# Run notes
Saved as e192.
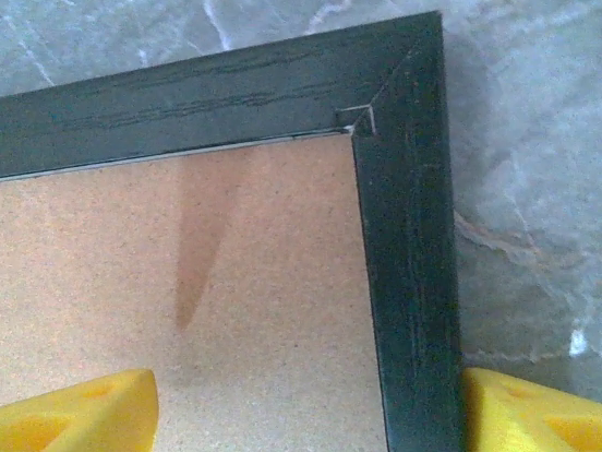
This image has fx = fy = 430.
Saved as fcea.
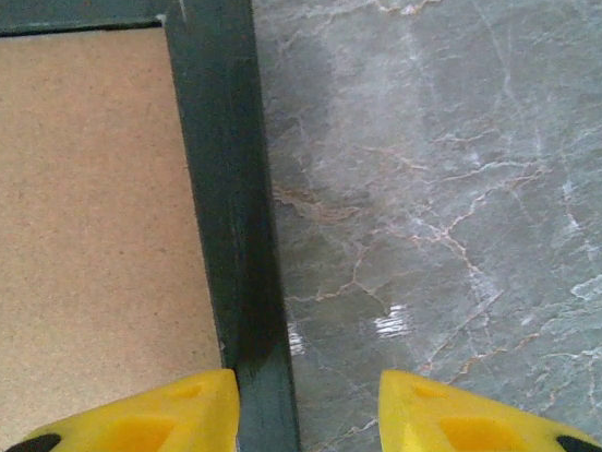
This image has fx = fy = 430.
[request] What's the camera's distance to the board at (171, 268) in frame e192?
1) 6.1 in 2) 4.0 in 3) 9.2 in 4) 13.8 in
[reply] 2)
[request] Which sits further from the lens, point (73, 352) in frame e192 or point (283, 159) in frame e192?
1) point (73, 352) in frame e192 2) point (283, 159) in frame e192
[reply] 1)
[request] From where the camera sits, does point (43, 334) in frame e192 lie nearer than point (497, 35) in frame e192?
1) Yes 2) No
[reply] 2)
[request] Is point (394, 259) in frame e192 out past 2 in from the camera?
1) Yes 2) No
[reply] 1)
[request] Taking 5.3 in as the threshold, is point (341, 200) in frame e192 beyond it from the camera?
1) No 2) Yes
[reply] 1)
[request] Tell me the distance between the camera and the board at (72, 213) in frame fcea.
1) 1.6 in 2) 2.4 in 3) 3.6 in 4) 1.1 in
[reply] 3)
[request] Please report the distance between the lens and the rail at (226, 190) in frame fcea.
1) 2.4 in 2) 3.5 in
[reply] 2)
